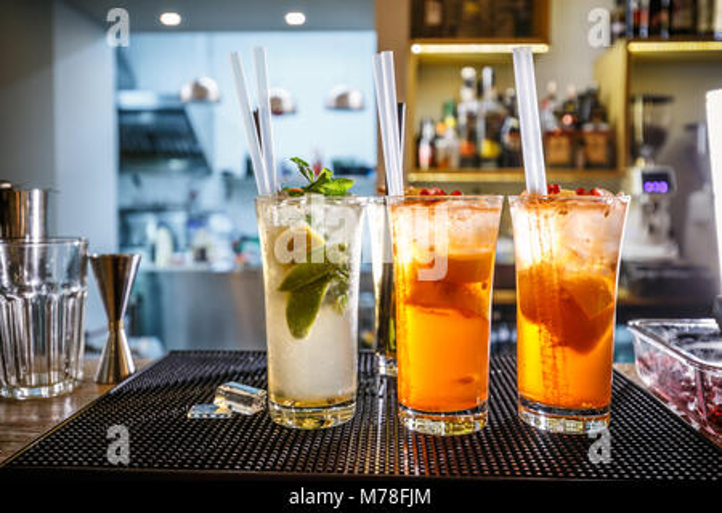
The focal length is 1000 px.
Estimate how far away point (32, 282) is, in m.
0.754
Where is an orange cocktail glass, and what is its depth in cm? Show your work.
Location: (443, 308)
Edges: (442, 433), (445, 196)
Size in pixels = √((445 − 442)² + (433 − 196)²) = 237 px
Actual size ≈ 15.0 cm
Distance = focal length × actual size / size in pixels = 1000 × 15.0 / 237 = 63.3 cm
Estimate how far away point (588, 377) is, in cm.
63.3
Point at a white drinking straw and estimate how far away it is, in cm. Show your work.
Location: (530, 121)
Edges: (522, 47), (538, 193)
Size in pixels = √((538 − 522)² + (193 − 47)²) = 147 px
Actual size ≈ 9.4 cm
Distance = focal length × actual size / size in pixels = 1000 × 9.4 / 147 = 63.9 cm
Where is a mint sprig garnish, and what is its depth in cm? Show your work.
Location: (320, 181)
Edges: (284, 188), (350, 188)
Size in pixels = 350 − 284 = 66 px
Actual size ≈ 4.3 cm
Distance = focal length × actual size / size in pixels = 1000 × 4.3 / 66 = 65.2 cm
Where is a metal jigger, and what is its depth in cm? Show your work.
Location: (114, 305)
Edges: (114, 382), (116, 255)
Size in pixels = √((116 − 114)² + (382 − 255)²) = 127 px
Actual size ≈ 10.1 cm
Distance = focal length × actual size / size in pixels = 1000 × 10.1 / 127 = 79.5 cm
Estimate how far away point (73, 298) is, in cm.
77.7
